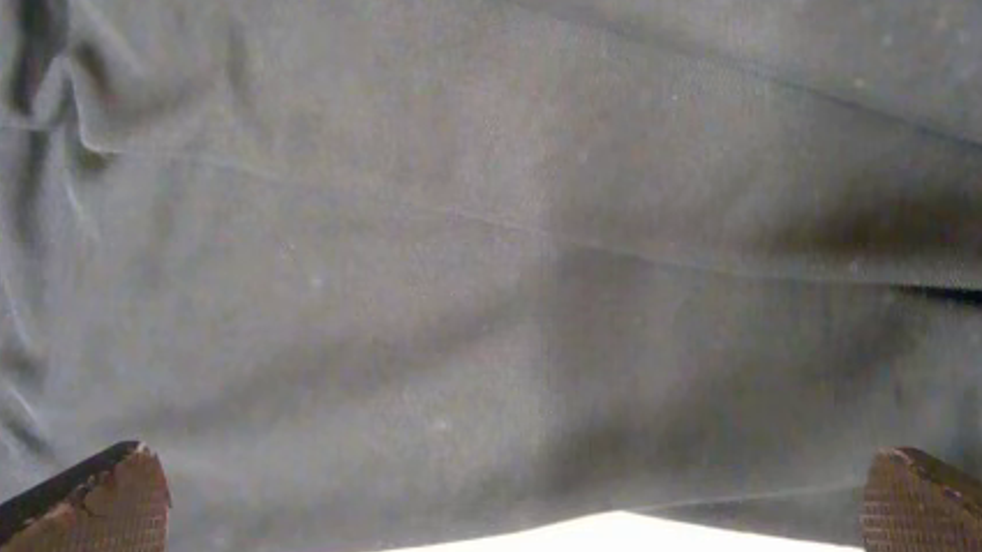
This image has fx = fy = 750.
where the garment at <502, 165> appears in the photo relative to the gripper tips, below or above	above
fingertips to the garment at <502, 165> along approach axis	14.1 centimetres
